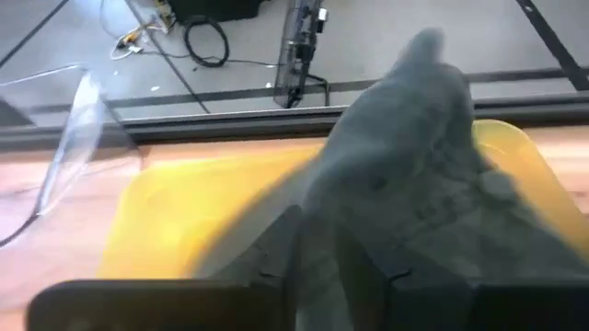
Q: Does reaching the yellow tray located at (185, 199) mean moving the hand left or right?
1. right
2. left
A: 2
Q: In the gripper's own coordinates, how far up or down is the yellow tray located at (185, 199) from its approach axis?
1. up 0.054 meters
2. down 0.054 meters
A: 2
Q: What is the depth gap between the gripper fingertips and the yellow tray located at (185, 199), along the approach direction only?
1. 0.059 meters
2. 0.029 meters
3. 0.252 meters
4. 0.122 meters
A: 4
